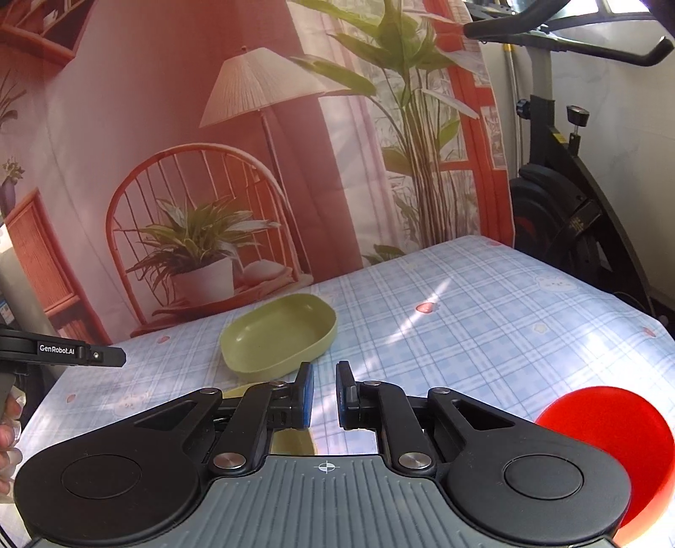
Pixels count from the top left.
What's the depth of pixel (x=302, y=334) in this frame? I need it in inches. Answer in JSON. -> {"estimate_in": 16.3}
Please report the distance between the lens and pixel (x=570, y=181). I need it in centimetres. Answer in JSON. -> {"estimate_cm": 51.5}
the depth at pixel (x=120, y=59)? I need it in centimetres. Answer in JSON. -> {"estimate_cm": 40.2}
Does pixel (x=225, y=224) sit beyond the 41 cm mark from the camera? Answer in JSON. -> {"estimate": true}
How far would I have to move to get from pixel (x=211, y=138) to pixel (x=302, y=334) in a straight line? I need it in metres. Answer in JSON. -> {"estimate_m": 0.409}
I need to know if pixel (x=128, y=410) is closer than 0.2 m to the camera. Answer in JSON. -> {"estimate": false}
